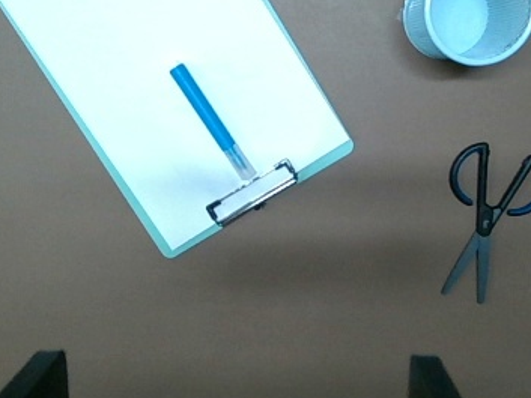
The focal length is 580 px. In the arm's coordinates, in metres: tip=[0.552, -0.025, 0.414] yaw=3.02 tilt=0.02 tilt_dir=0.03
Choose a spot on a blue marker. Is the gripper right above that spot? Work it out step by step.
Blue marker: at (182, 77)
Going straight down, the gripper lands at: (275, 169)
Gap right in the image ≈ -0.086 m
Gap up in the image ≈ 0.090 m
Image right, in the arm's axes = (cos(yaw), sin(yaw)) = (cos(3.02), sin(3.02)) = (-0.993, 0.121)
Image up, in the arm's axes = (-sin(yaw), cos(yaw)) = (-0.121, -0.993)
Move = gap right × image right + gap up × image up = -0.086 × (-0.993, 0.121) + 0.090 × (-0.121, -0.993) = (0.075, -0.100) m
Target = tip + move = (0.552, -0.025) + (0.075, -0.100) = (0.627, -0.125) m
Distance to move = √(0.075² + (-0.100)²) = 0.125 m
Lined up (within 0.02 m)? 0.125 ≥ 0.02, so no
